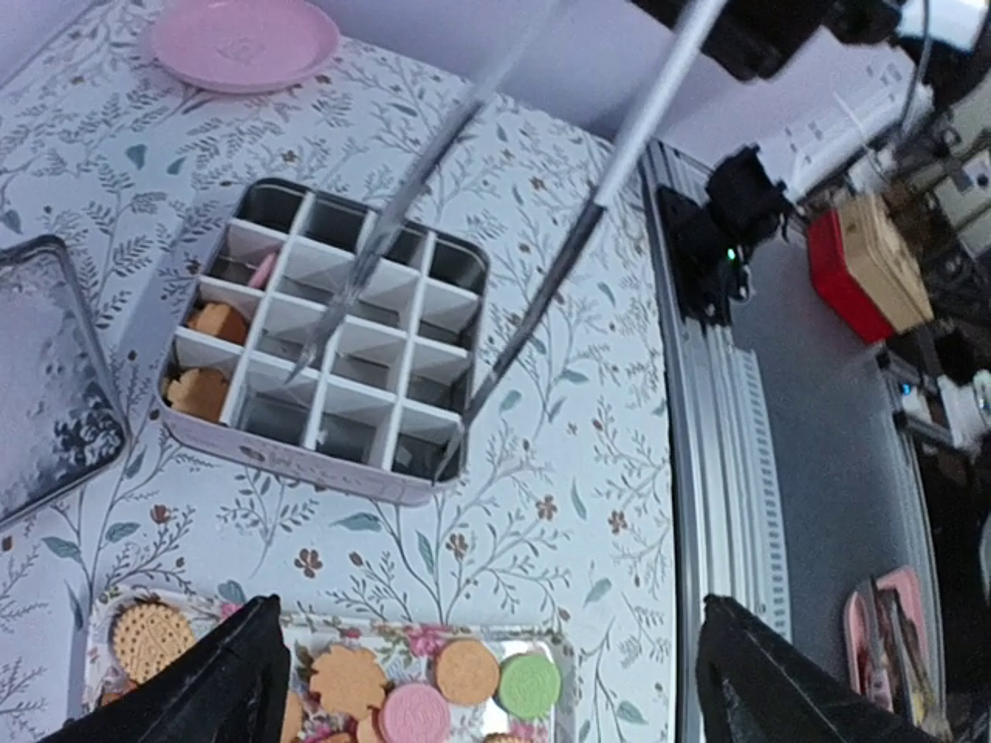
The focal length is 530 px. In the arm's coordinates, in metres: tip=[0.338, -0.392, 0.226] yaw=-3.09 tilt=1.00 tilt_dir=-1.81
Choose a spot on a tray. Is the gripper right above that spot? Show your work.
Tray: pixel (404, 649)
Going straight down, the gripper lands at: (337, 619)
Offset right in the picture: about 0.043 m
Offset up in the picture: about -0.016 m
Picture right, in the arm's axes = (cos(yaw), sin(yaw)) = (cos(-3.09), sin(-3.09)) = (-0.999, -0.052)
Picture up, in the arm's axes = (-sin(yaw), cos(yaw)) = (0.052, -0.999)
Move = offset right * picture right + offset up * picture up = 0.043 * (-0.999, -0.052) + (-0.016) * (0.052, -0.999) = (-0.044, 0.014) m
New position = tip + move = (0.338, -0.392) + (-0.044, 0.014) = (0.294, -0.378) m
Distance to move = sqrt((-0.044)^2 + 0.014^2) = 0.046 m
Lined up (within 0.02 m)? 0.046 >= 0.02, so no
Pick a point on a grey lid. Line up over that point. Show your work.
Grey lid: pixel (64, 424)
Going straight down, the gripper lands at: (337, 619)
Offset right in the picture: about -0.184 m
Offset up in the picture: about 0.085 m
Picture right, in the arm's axes = (cos(yaw), sin(yaw)) = (cos(-3.09), sin(-3.09)) = (-0.999, -0.052)
Picture up, in the arm's axes = (-sin(yaw), cos(yaw)) = (0.052, -0.999)
Move = offset right * picture right + offset up * picture up = -0.184 * (-0.999, -0.052) + 0.085 * (0.052, -0.999) = (0.188, -0.075) m
New position = tip + move = (0.338, -0.392) + (0.188, -0.075) = (0.526, -0.467) m
Distance to move = sqrt(0.188^2 + (-0.075)^2) = 0.202 m
Lined up already (within 0.02 m)? 0.202 >= 0.02, so no
